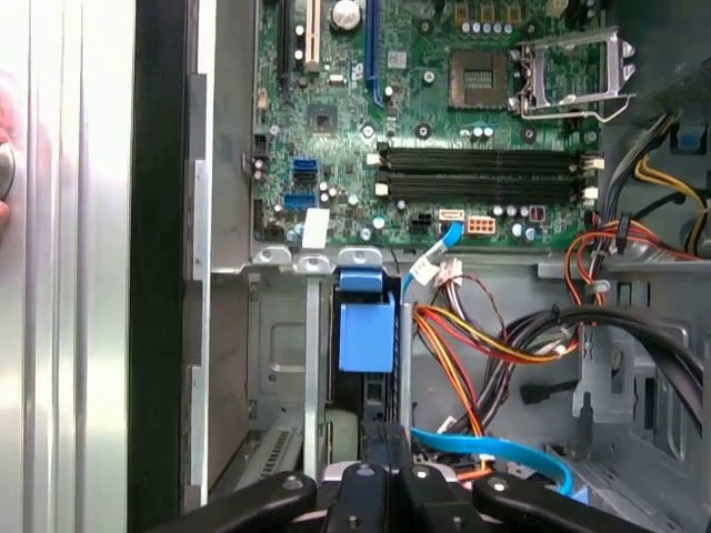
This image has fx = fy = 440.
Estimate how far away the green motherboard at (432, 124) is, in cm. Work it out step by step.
True size ~ 24.3 cm
Opposite edges: (254, 124), (598, 124)
Size in pixels = 598 - 254 = 344 px
Distance from the camera = focal length * true size / size in pixels = 440 * 24.3 / 344 = 31.1 cm
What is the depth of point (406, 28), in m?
0.311
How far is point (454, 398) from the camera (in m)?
0.326
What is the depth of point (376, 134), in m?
0.311
